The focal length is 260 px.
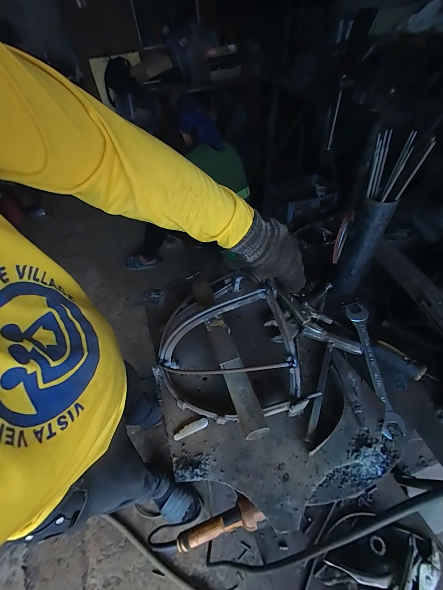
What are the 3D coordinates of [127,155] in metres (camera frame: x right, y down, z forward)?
(-0.096, -0.142, 0.270)

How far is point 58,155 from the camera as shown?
245 millimetres

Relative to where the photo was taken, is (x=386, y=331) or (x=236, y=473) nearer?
(x=236, y=473)

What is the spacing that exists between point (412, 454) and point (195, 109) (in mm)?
1703

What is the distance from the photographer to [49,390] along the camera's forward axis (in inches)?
9.98

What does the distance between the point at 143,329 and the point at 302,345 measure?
3.991ft

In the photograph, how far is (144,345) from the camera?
147.7cm

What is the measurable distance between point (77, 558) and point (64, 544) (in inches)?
2.88

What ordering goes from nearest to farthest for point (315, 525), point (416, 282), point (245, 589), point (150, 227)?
point (416, 282) → point (315, 525) → point (245, 589) → point (150, 227)

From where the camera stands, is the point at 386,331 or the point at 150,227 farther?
the point at 150,227

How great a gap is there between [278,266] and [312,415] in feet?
0.733

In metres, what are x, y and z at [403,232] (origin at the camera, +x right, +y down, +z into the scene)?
(1.184, -0.407, 1.717)

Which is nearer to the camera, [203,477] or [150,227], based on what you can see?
[203,477]

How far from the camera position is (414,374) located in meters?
0.410

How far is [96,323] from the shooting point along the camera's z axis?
344 millimetres

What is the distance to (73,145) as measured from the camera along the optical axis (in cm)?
24.3

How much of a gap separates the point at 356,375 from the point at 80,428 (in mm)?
384

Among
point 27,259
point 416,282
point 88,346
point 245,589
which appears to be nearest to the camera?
point 27,259

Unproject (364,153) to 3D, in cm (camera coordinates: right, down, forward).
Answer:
(68.9, -68.4, 127.3)

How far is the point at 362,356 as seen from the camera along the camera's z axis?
0.427 m

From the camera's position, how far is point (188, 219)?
13.75 inches

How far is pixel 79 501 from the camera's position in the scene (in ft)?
1.272

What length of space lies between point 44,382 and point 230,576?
3.357ft
